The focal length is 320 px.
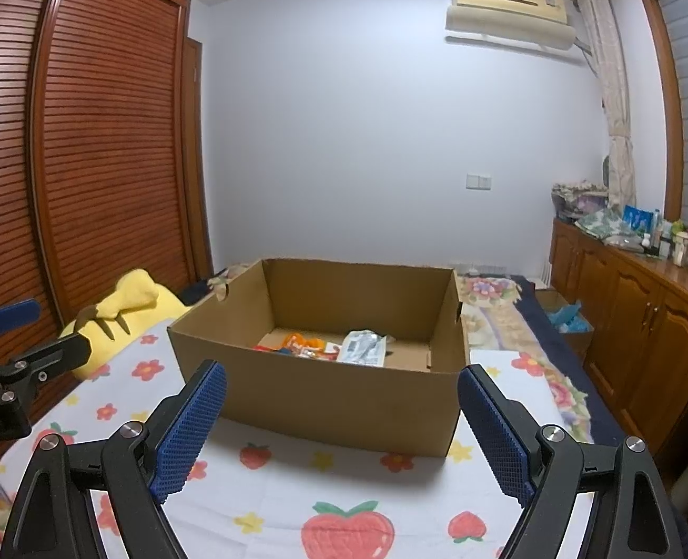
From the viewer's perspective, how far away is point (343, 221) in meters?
2.18

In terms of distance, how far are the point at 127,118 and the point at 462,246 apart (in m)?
2.03

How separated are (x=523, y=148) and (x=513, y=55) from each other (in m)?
0.66

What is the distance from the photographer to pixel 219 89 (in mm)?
1958

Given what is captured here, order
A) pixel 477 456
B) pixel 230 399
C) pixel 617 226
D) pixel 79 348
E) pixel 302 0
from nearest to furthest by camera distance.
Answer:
pixel 79 348 < pixel 477 456 < pixel 230 399 < pixel 617 226 < pixel 302 0

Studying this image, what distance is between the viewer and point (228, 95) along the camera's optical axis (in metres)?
1.97

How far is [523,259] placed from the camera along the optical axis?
6.694 ft

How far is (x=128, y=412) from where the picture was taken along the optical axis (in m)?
0.34

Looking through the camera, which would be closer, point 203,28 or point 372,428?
point 372,428

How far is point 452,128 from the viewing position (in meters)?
1.83

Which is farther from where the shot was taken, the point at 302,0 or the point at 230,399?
the point at 302,0

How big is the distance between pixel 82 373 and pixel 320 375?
64.2 cm

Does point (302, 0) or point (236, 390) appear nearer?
point (236, 390)

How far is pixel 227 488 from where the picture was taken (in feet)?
0.84

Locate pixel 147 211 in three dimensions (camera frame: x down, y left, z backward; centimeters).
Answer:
(-25.3, 74.2, -104.2)

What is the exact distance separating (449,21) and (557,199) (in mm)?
1345

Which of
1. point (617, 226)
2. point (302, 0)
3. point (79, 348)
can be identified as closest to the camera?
point (79, 348)

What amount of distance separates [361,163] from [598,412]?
6.176 feet

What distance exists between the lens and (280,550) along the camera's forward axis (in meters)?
0.20

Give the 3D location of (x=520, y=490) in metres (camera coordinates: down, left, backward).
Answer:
(0.055, -0.046, -0.062)

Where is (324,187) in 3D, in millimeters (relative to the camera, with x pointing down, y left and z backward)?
(-614, 132, -2116)

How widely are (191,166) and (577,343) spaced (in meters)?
2.66

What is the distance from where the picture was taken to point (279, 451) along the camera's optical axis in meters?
0.31
